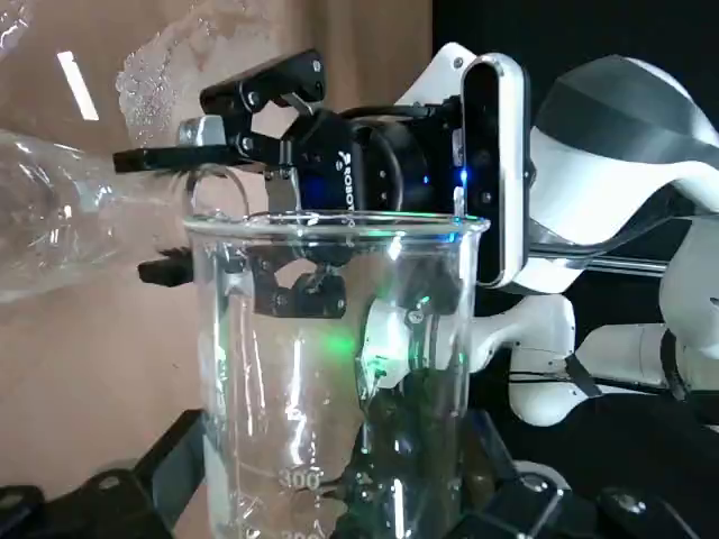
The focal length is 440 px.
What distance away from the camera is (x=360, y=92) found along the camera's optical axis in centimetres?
72.5

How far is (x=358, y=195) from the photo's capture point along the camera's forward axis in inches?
9.69

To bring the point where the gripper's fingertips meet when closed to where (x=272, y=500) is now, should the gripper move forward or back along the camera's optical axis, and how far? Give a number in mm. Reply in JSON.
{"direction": "back", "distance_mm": 29}

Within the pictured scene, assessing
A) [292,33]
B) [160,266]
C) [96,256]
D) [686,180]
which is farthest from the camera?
[292,33]

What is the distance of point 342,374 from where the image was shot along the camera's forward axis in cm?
12.3

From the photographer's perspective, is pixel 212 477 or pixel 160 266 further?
pixel 160 266

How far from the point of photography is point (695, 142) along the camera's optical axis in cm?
29.1

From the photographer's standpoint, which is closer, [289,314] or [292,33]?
[289,314]

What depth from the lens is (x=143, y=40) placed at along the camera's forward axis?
0.312 metres

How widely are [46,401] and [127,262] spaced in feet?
0.345

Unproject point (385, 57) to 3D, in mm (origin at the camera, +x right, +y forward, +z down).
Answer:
(47, 833, -419)

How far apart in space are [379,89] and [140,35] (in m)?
0.570

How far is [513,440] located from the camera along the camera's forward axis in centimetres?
84.9

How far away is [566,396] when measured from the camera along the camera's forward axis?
2.402 feet

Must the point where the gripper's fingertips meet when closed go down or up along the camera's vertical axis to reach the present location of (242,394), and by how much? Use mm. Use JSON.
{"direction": "up", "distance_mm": 17}

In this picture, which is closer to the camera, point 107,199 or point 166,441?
point 166,441

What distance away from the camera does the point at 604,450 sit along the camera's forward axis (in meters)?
0.811

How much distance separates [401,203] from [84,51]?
0.731 feet

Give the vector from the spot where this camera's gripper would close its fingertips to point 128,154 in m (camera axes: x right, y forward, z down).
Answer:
(-0.077, 0.003, -0.095)

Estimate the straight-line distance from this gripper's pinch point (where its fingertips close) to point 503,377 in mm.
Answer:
746

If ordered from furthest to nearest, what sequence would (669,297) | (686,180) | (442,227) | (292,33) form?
(292,33) → (669,297) → (686,180) → (442,227)

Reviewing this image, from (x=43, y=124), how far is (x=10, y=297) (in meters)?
0.103

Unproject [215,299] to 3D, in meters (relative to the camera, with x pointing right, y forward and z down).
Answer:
(-0.039, 0.116, 0.006)

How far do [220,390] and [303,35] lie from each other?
524 mm

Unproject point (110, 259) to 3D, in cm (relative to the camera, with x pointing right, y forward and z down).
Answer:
(-17.8, 30.7, -1.1)

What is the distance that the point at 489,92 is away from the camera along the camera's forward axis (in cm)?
22.2

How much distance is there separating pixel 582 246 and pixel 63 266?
355mm
